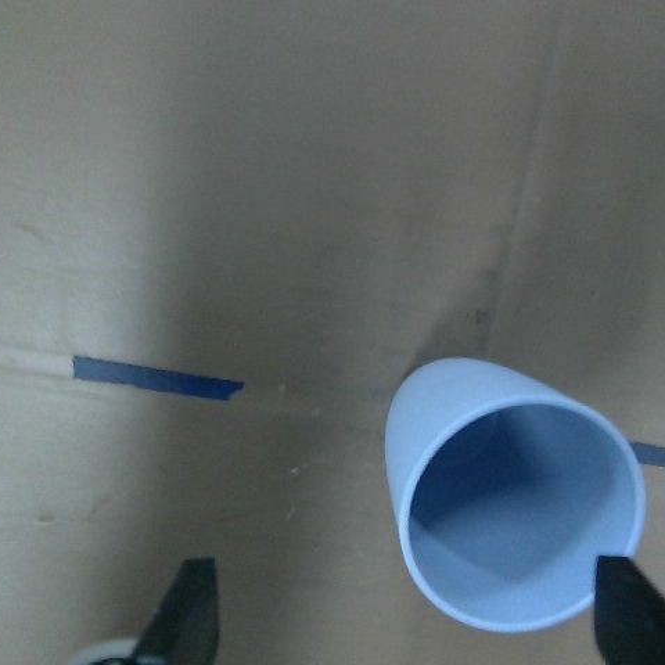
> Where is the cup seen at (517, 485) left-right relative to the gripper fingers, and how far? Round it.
right: 5 cm
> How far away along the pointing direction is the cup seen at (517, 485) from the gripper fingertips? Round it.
11 cm
